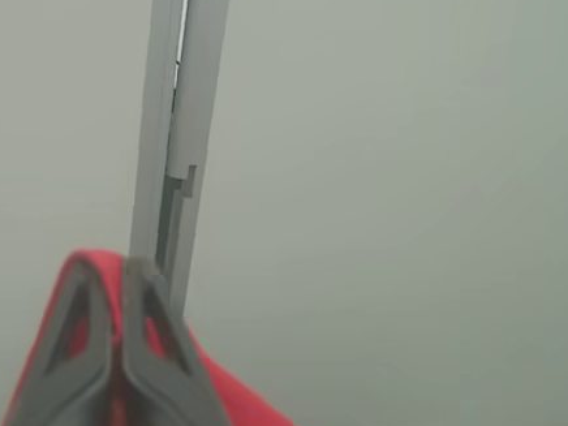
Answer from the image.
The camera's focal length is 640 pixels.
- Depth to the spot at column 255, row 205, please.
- 71.1 centimeters
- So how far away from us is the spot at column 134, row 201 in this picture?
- 63.2 centimeters
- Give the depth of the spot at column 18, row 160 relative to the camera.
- 55.9 centimeters
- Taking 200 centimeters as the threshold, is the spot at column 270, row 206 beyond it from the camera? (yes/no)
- no
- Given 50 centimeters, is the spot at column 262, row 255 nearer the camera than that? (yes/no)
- no
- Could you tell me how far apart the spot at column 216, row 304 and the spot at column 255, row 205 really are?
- 12.0 centimeters
